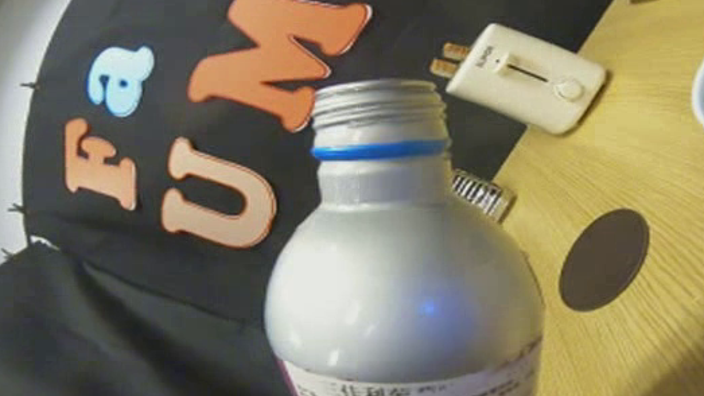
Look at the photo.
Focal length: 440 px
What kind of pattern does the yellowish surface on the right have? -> A wood-grain pattern
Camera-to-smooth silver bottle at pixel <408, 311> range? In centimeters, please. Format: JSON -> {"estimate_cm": 7.9}
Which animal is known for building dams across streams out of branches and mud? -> The beaver is known for building dams.
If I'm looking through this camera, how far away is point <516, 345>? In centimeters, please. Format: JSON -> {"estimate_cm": 8.3}
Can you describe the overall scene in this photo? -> A silvery bottle with a threaded neck stands in the foreground, in front of a black surface decorated with large orange and blue letters. To the right is a light wood-grain surface with a dark round disc on it. A cream-coloured device with metal prongs lies near the top right.
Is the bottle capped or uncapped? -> The bottle is uncapped, with its screw threads showing.
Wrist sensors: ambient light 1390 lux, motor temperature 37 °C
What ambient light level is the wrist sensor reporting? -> 1390 lux
